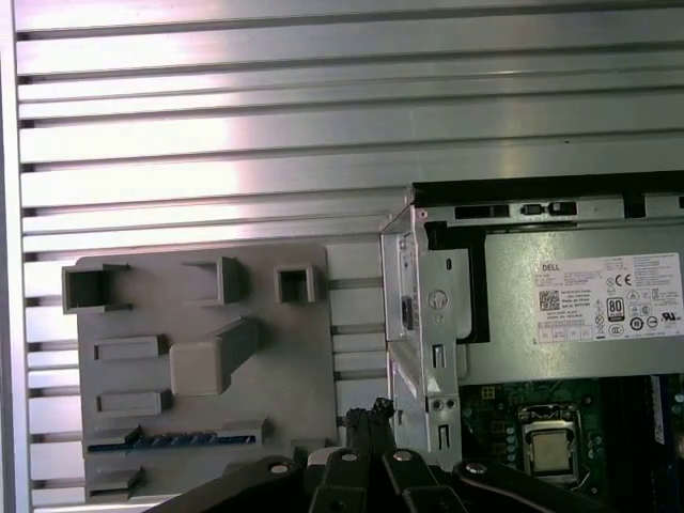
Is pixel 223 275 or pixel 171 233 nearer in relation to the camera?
pixel 223 275

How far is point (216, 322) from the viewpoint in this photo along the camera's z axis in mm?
362

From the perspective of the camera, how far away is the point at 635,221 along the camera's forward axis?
0.697 ft

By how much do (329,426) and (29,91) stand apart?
400 mm

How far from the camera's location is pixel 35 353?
368 millimetres

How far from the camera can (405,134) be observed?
0.37m

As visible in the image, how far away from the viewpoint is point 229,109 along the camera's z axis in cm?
37.5

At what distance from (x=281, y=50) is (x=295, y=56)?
0.044 ft

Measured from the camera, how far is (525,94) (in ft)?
1.23

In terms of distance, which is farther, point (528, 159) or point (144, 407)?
point (528, 159)

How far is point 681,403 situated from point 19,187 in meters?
0.60

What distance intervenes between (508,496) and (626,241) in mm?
175

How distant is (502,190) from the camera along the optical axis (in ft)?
0.67

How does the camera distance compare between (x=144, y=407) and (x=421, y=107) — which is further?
(x=421, y=107)

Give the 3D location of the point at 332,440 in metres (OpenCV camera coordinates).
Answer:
(-0.006, 0.152, 0.360)

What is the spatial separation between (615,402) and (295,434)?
270 mm

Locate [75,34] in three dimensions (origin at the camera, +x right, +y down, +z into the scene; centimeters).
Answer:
(-23.9, -20.5, 37.8)

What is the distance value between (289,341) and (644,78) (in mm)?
395

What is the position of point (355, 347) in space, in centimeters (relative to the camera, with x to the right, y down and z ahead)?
(1.3, 7.4, 36.9)

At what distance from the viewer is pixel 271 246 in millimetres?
367

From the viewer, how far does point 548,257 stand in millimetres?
214
